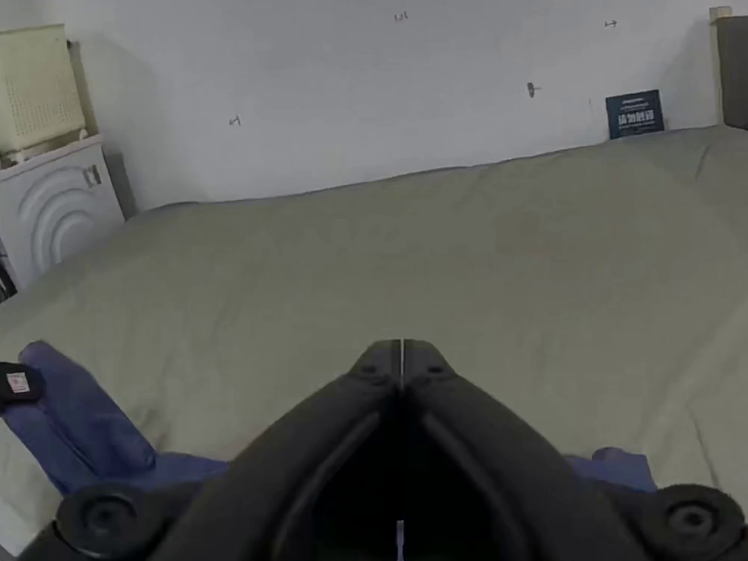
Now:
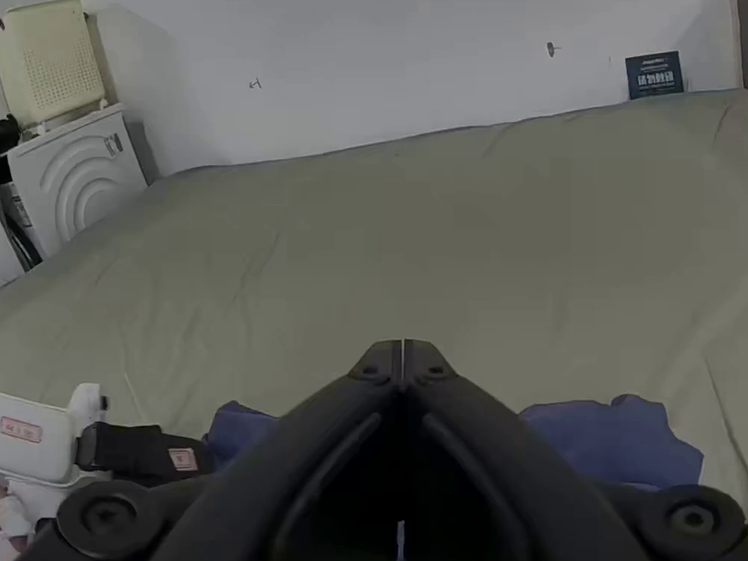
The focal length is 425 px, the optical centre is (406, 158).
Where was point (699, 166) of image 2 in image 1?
[681, 207]
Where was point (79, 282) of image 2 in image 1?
[53, 317]
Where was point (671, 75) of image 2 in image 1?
[652, 113]
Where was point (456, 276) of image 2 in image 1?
[434, 324]
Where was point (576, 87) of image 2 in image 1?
[557, 128]
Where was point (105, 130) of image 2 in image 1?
[84, 161]
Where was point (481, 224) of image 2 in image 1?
[460, 269]
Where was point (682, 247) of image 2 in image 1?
[664, 291]
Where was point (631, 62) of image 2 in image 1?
[612, 101]
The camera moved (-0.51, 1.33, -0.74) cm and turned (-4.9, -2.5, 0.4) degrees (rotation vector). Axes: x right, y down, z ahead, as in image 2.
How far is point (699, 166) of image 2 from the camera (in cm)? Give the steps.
In image 1: (681, 207)
Lens distortion: too large to triangulate
Depth ≈ 63.6 cm
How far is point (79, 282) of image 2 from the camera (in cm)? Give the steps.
In image 1: (53, 317)
Lens distortion: too large to triangulate
Depth ≈ 74.4 cm
